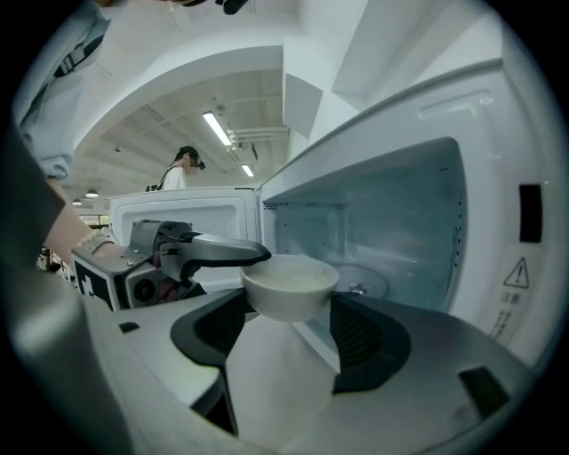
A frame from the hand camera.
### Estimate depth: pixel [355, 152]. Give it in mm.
Around 78 mm.

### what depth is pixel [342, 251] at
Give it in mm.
Depth: 387 mm.

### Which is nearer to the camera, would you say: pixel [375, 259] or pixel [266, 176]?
Pixel [375, 259] is nearer.

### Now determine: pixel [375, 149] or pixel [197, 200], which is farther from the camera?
Probably pixel [197, 200].

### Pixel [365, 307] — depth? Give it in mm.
It's roughly 58 mm from the lens.

